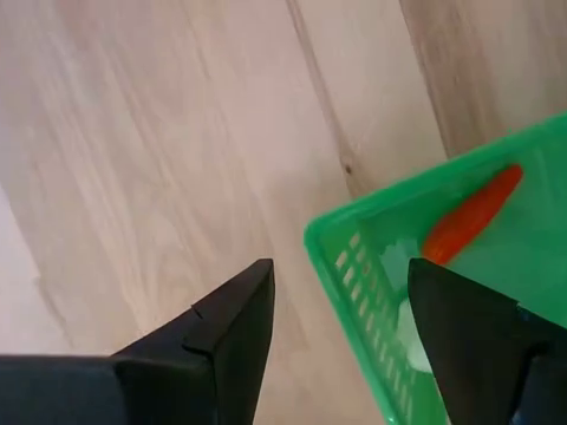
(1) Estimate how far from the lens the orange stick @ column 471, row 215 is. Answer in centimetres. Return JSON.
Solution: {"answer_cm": 16.4}
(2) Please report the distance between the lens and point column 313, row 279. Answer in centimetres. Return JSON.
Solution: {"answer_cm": 19.6}
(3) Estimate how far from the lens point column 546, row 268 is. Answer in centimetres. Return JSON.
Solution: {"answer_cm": 16.9}
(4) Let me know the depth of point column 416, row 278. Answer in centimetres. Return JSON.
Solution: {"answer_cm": 9.9}
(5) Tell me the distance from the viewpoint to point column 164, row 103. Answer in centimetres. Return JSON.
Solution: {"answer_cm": 19.7}
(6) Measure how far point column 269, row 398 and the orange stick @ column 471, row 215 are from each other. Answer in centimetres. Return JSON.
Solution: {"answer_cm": 14.6}
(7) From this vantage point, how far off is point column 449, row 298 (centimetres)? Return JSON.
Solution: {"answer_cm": 7.9}
